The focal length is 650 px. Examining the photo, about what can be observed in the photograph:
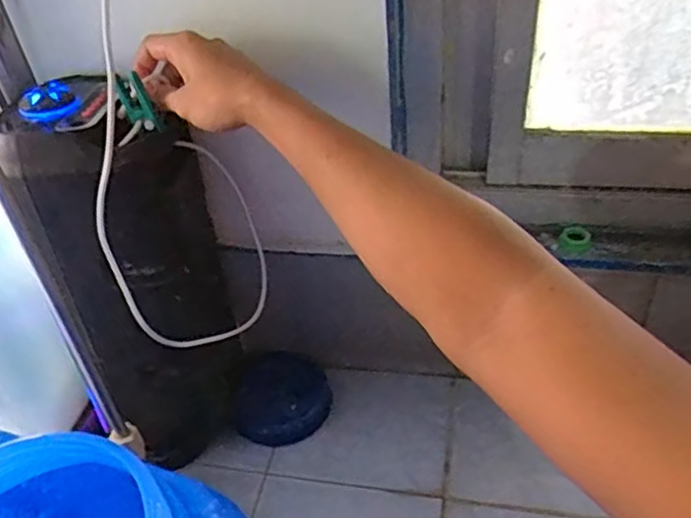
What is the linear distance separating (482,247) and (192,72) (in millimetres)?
283

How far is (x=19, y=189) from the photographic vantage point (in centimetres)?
52.8

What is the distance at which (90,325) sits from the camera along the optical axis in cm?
61.5

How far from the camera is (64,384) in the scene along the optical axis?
0.692 meters

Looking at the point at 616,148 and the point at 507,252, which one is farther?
the point at 616,148

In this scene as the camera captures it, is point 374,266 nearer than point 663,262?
Yes

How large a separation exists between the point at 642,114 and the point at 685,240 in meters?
0.140

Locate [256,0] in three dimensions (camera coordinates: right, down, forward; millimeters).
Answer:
(-74, -215, 548)

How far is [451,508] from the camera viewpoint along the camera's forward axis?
2.213ft

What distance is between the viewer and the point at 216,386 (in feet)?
2.309

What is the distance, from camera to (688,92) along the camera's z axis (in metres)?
0.591

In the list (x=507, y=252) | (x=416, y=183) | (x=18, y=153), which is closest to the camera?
(x=507, y=252)

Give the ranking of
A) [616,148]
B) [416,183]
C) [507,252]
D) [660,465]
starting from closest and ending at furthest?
[660,465] → [507,252] → [416,183] → [616,148]

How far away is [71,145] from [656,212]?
569mm

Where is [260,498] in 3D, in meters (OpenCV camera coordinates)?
(-0.093, 0.263, 0.703)

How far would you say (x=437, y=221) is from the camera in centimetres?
39.1

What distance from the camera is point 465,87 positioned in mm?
648

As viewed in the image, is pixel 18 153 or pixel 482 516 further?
pixel 482 516

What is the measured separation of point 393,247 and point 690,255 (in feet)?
1.305

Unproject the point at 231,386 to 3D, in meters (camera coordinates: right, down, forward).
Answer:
(-0.126, 0.141, 0.719)

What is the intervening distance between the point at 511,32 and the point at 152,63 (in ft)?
1.052

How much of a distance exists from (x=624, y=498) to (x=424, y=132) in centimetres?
46.3

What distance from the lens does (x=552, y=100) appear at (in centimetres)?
62.2
